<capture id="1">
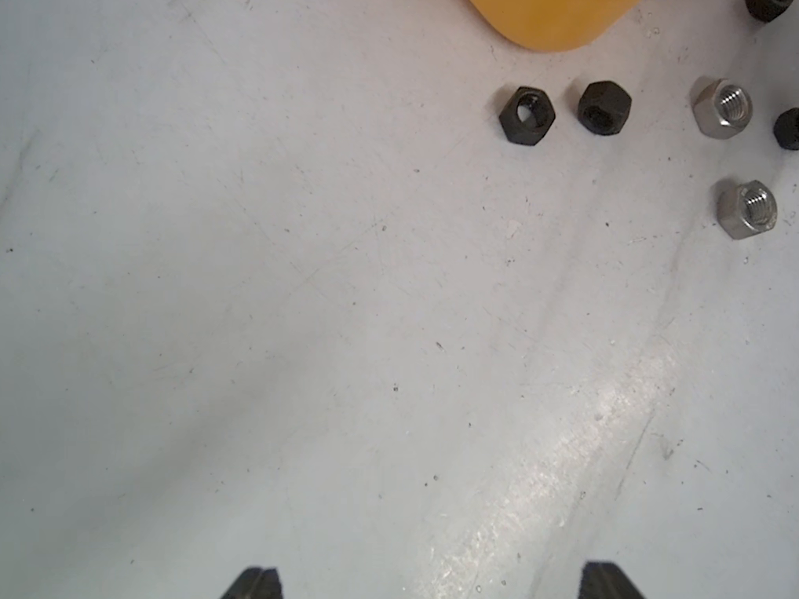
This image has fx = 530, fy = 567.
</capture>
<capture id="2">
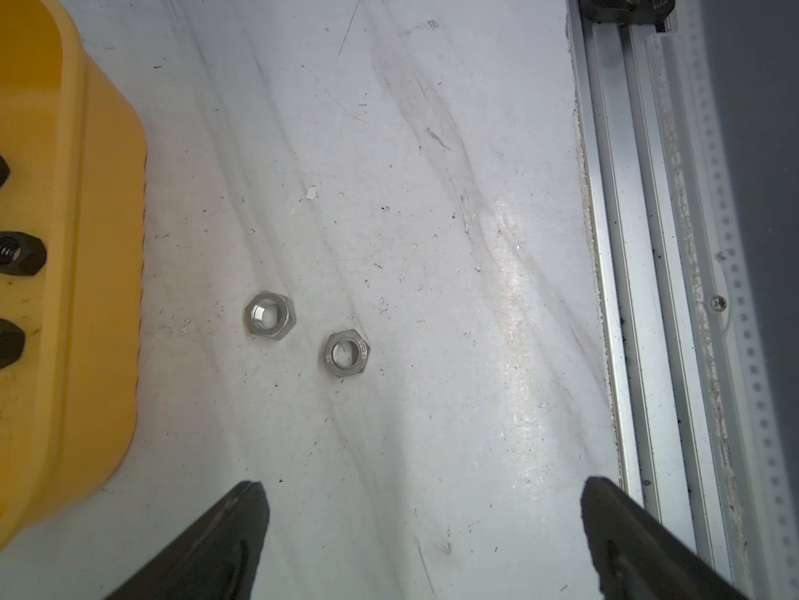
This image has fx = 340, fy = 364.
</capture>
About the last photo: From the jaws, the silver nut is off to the left as seen in the photo.
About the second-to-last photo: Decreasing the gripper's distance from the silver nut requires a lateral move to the right.
